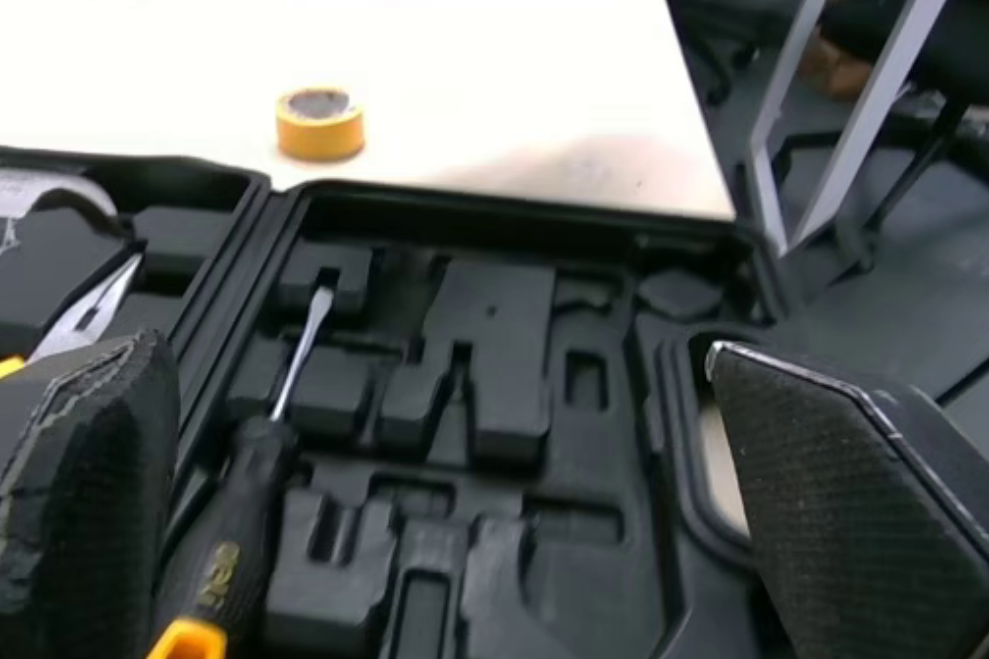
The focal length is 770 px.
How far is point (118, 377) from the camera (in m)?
0.078
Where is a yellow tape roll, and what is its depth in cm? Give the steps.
Position in the image: (320, 122)
Edge pixels: (277, 124), (364, 124)
Span in pixels = 364 - 277 = 87 px
Actual span: about 4.4 cm
Distance = focal length * actual span / span in pixels = 770 * 4.4 / 87 = 38.9 cm
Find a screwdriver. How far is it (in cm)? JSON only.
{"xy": [232, 554], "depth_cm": 19.1}
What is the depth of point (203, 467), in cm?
22.2
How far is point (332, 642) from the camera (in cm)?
18.6
